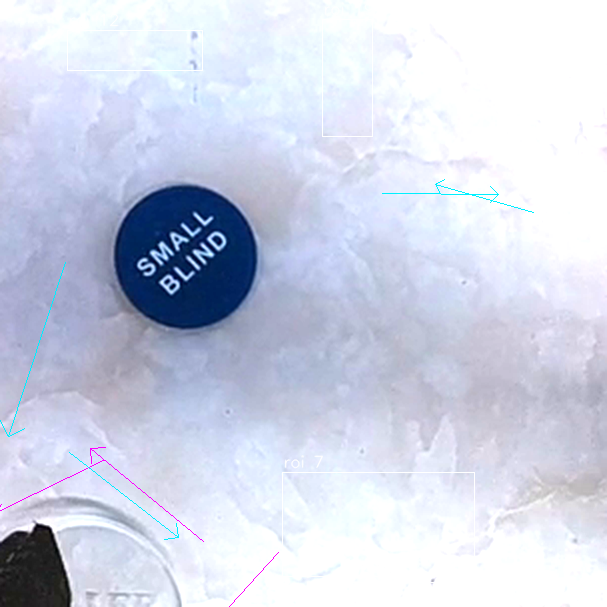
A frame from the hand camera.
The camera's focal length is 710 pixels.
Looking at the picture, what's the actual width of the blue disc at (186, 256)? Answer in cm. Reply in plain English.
I'd estimate 4.8 centimeters.
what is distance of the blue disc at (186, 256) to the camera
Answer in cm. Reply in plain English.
Estimated at 23.2 centimeters.
